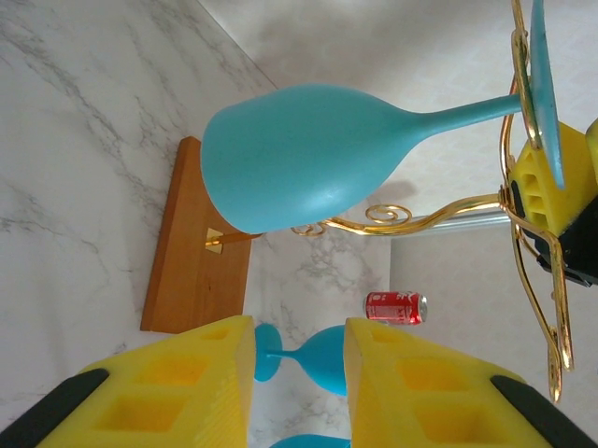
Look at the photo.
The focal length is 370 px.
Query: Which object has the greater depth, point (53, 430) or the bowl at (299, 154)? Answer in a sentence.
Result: That's the bowl at (299, 154).
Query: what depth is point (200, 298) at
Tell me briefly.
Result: 38.9 cm.
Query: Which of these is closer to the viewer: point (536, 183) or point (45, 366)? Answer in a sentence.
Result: Point (536, 183) is the nearer one.
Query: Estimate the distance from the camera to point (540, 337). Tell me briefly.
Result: Looks like 72.6 cm.
